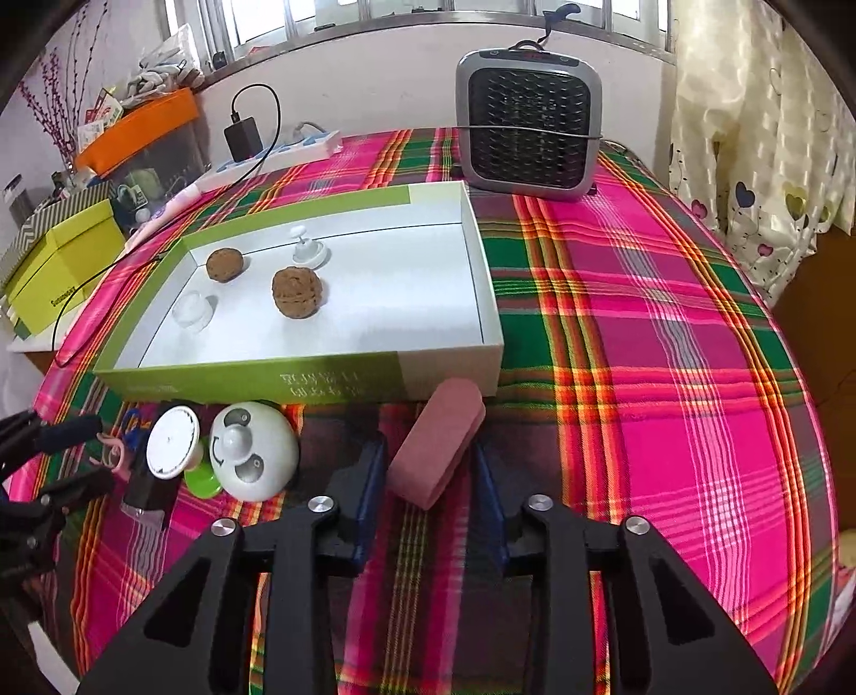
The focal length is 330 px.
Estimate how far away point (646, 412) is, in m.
0.127
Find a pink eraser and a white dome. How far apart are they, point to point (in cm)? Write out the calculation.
Pink eraser: pixel (436, 447), depth ≈ 10.9 cm
White dome: pixel (254, 452), depth ≈ 11.5 cm
Gap in the image plane ≈ 7.2 cm
Depth gap = 11.5 - 10.9 = 0.6 cm
Straight-line distance = √(gap in the image plane² + depth gap²) = √(7.2² + 0.6²) = 7.2 cm
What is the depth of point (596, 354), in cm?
14.9
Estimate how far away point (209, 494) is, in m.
0.117
